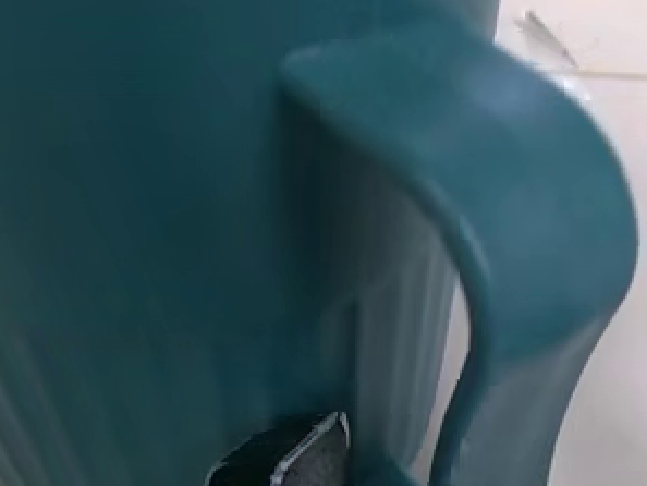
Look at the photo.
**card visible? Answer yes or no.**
no

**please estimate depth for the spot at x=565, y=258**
The spot at x=565, y=258 appears at a camera distance of 66 mm.

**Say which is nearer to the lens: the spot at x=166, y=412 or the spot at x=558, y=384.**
Comparing the spot at x=166, y=412 and the spot at x=558, y=384, the smaller distance from the camera belongs to the spot at x=558, y=384.

